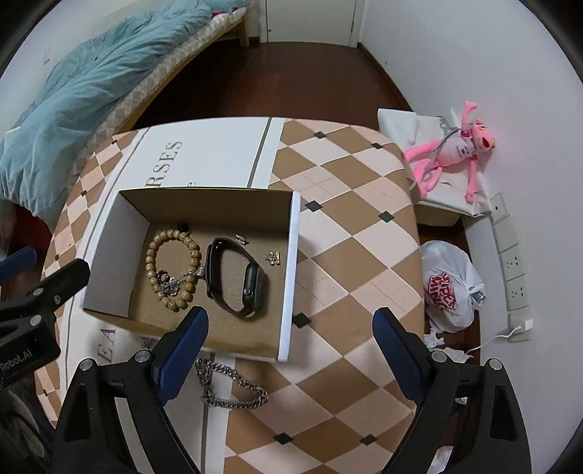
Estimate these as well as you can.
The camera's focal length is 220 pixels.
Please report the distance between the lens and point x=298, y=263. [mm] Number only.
218
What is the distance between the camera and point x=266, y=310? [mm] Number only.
200
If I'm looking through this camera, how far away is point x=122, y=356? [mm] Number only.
175
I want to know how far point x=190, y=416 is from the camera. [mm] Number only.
158
